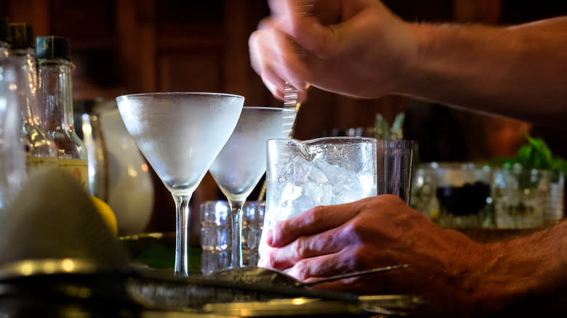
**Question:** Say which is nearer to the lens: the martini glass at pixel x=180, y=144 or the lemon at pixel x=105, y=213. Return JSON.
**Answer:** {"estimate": "martini glass"}

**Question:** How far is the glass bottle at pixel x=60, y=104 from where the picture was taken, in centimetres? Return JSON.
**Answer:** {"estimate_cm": 78.5}

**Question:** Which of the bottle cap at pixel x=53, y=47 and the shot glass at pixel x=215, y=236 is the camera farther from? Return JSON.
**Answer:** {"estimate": "shot glass"}

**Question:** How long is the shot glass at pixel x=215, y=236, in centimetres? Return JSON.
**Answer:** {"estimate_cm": 7.4}

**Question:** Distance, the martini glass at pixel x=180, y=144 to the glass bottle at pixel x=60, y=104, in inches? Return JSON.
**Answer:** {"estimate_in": 6.0}

